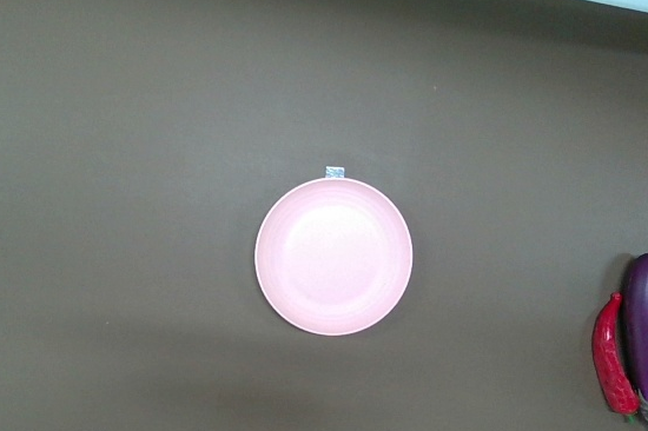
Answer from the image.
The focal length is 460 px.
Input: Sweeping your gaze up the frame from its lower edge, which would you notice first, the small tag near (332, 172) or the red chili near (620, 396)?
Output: the red chili
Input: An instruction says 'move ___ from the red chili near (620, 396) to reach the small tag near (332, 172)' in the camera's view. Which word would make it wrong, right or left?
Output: right
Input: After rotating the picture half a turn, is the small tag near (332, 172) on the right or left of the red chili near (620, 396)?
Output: right
